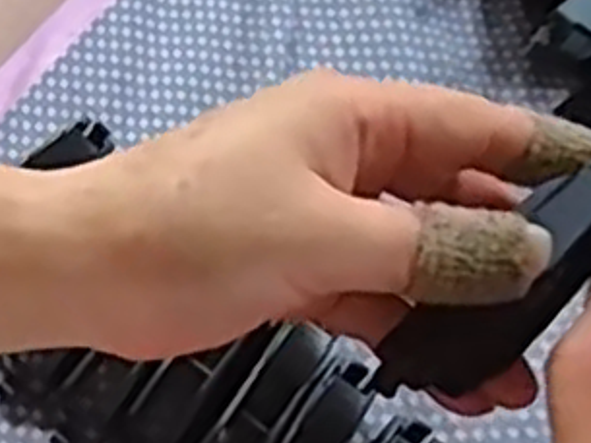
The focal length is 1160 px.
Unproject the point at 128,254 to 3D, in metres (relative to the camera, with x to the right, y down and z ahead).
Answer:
(-0.036, 0.007, 0.251)

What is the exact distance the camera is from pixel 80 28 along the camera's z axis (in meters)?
0.392

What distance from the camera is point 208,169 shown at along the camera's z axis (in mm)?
258

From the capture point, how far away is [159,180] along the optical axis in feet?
0.833

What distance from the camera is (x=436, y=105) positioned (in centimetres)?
28.1

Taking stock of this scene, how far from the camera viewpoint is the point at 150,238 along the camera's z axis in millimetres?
249

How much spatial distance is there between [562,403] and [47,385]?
0.454 ft

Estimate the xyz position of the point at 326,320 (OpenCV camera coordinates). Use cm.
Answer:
(0.7, 2.5, 30.7)

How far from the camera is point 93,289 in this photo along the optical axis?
0.851ft

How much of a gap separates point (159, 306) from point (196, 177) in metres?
0.032

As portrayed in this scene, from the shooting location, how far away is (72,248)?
25.3 centimetres

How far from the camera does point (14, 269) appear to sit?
25.6 cm

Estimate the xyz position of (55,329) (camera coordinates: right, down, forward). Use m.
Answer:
(-0.056, 0.026, 0.271)

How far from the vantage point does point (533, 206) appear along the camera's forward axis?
0.284 metres

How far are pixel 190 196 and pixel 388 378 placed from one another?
0.073 m

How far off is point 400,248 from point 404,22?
17.3 cm
